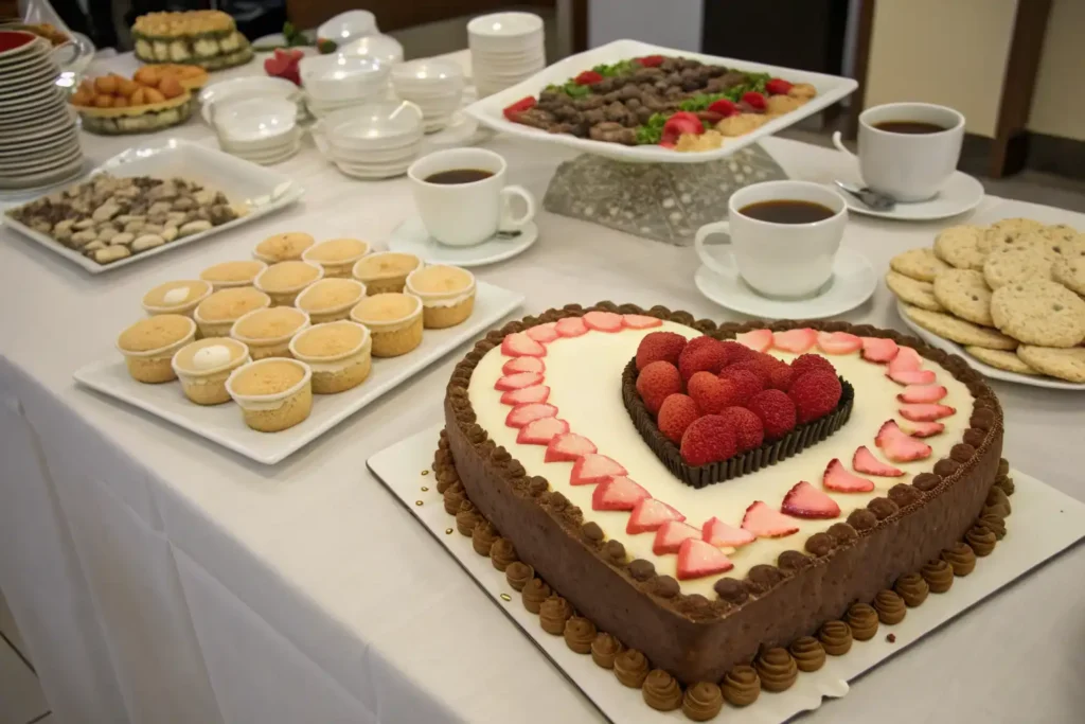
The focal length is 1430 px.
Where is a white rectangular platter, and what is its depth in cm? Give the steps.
Position in the image: (323, 405)
Endpoints: (79, 382), (522, 301)
Size in pixels = √((522 - 79)² + (382 - 301)²) = 450 px
Real size ≈ 31.2 cm
Depth = focal length × real size / size in pixels = 1430 × 31.2 / 450 = 99.1 cm
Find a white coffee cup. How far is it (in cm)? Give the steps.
Position in the image: (778, 241)
Endpoints: (696, 251), (843, 232)
Size in pixels = √((843 - 696)² + (251 - 232)²) = 148 px
Real size ≈ 10.8 cm
Depth = focal length × real size / size in pixels = 1430 × 10.8 / 148 = 104.4 cm
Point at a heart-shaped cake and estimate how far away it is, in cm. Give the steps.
Position in the image: (742, 525)
Endpoints: (451, 459), (990, 486)
Size in pixels = √((990 - 451)² + (486 - 459)²) = 540 px
Real size ≈ 31.0 cm
Depth = focal length × real size / size in pixels = 1430 × 31.0 / 540 = 82.1 cm
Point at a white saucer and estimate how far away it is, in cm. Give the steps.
Position in the image: (815, 307)
Endpoints: (705, 295), (875, 285)
Size in pixels = √((875 - 705)² + (295 - 285)²) = 170 px
Real size ≈ 13.0 cm
Depth = focal length × real size / size in pixels = 1430 × 13.0 / 170 = 109.4 cm
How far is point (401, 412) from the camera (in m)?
0.989
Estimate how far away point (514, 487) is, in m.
0.830
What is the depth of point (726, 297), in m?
1.081
